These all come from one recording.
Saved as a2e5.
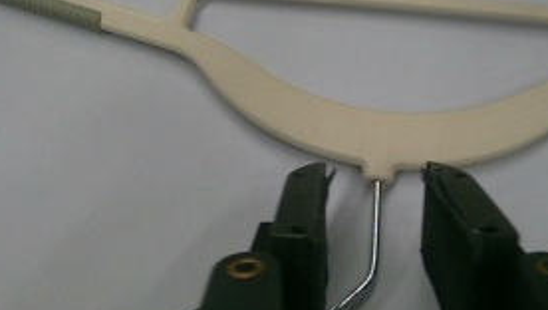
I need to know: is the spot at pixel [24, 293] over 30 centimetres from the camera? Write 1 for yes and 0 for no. 0
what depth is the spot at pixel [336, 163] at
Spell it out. twelve centimetres
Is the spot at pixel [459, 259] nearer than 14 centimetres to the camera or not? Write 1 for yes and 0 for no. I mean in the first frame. 1
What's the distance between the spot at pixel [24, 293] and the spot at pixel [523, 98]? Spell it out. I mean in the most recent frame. fifteen centimetres
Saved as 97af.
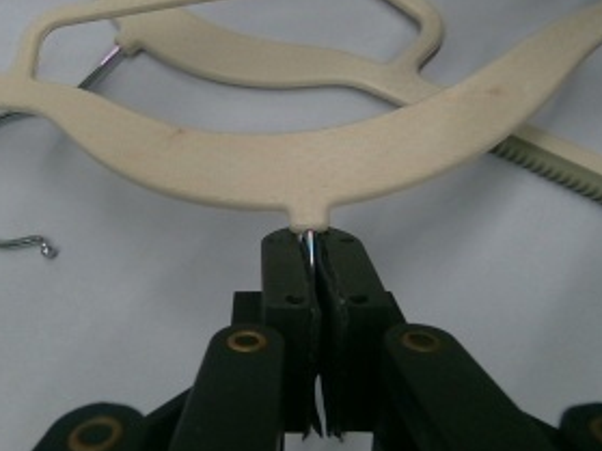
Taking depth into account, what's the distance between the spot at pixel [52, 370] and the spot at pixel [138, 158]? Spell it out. seven centimetres
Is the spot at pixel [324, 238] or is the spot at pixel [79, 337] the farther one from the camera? the spot at pixel [79, 337]
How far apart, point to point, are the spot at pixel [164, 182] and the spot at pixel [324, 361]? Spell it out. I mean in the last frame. four centimetres
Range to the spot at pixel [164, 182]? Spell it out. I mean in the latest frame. nine centimetres
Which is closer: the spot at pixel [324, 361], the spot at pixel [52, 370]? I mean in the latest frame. the spot at pixel [324, 361]
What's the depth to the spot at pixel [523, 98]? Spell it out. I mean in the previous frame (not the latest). thirteen centimetres
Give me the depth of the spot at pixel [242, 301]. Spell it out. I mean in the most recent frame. eight centimetres
